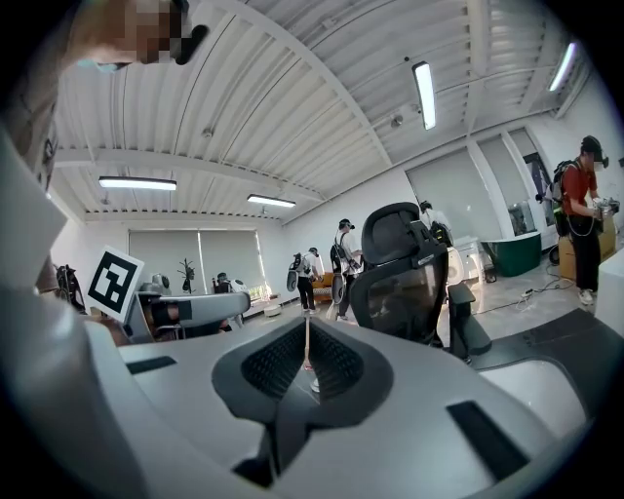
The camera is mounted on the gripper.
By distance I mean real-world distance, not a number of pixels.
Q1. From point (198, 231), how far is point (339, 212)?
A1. The distance of point (198, 231) from point (339, 212) is about 3.75 meters.

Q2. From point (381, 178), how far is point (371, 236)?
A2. The distance of point (381, 178) from point (371, 236) is about 3.35 meters.

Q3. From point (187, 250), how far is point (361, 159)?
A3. The distance of point (187, 250) from point (361, 159) is about 4.51 meters.

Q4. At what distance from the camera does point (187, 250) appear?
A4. From the lens, point (187, 250) is about 3.01 meters away.

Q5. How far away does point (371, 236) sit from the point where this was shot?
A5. Point (371, 236) appears at a camera distance of 0.47 meters.

